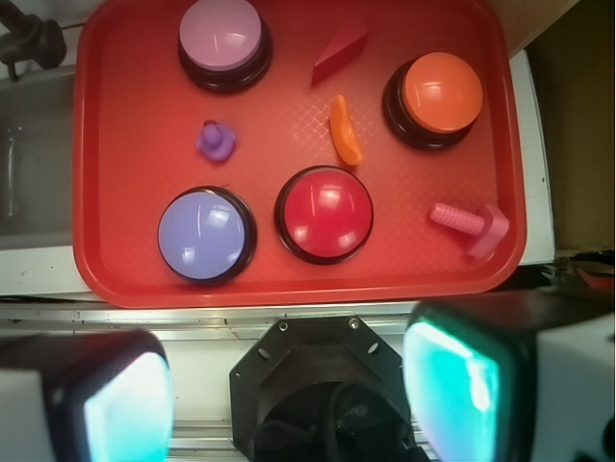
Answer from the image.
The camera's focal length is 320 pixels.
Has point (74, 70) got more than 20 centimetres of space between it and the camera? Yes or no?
Yes
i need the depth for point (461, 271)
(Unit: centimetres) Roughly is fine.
Close to 29 centimetres.
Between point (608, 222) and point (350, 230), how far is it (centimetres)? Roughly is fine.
About 24 centimetres.
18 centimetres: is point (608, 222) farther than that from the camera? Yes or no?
Yes
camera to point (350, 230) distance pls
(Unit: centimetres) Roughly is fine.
Close to 26 centimetres.
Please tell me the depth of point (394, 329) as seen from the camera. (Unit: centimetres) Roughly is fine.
Estimated at 28 centimetres.
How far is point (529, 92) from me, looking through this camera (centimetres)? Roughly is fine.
It's roughly 31 centimetres from the lens.
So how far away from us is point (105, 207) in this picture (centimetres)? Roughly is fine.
Roughly 29 centimetres from the viewpoint.
